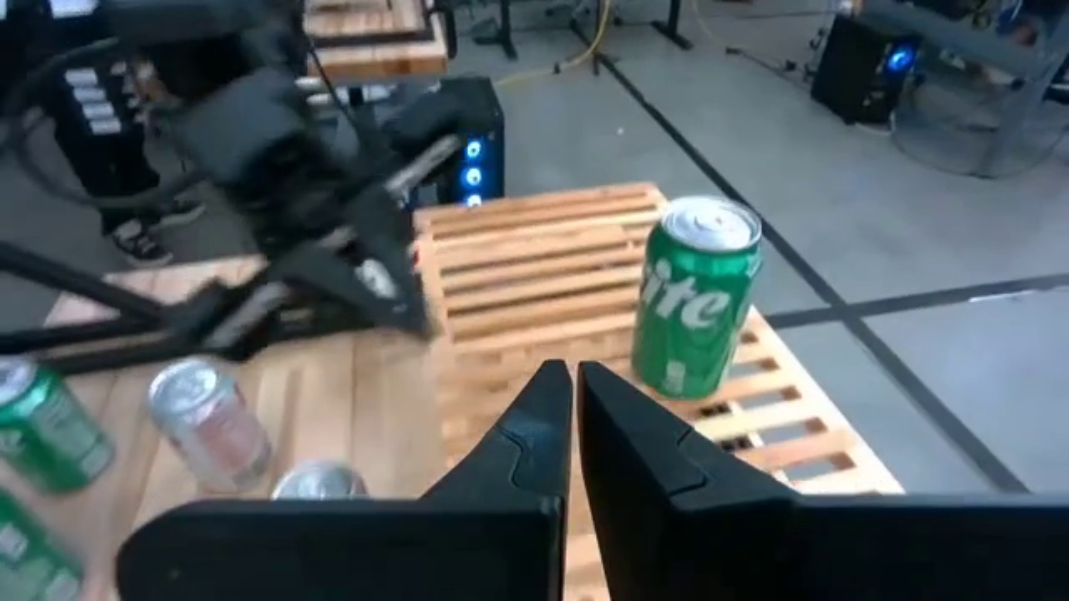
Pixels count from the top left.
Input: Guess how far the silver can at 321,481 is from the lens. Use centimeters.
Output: 36.8 cm.
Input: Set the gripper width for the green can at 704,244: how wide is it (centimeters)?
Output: 6.2 cm.
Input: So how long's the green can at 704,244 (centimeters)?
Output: 12.9 cm.
